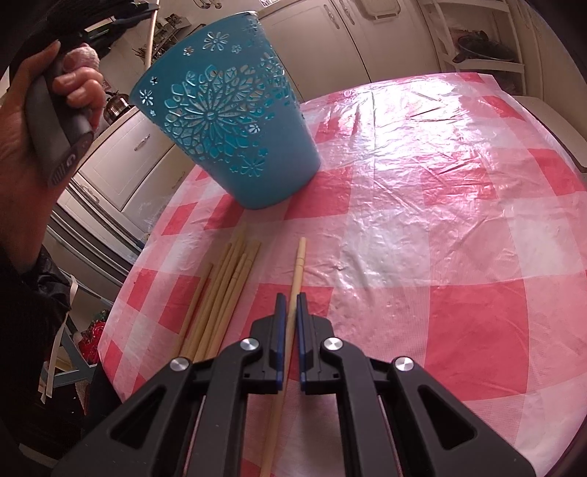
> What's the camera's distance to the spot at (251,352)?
Relative to the camera, the spot at (251,352) sits at a depth of 7.2 cm.
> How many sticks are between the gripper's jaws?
Just one
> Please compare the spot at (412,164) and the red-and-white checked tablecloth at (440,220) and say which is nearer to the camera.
In this photo, of the spot at (412,164) and the red-and-white checked tablecloth at (440,220), the one closer to the camera is the red-and-white checked tablecloth at (440,220).
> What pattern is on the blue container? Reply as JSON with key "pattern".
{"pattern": "floral"}
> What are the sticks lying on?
A red-and-white checked tablecloth
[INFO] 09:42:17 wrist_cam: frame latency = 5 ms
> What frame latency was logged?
The logged frame latency was 5 ms.
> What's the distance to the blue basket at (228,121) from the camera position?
In camera coordinates, the blue basket at (228,121) has a depth of 13.6 cm.
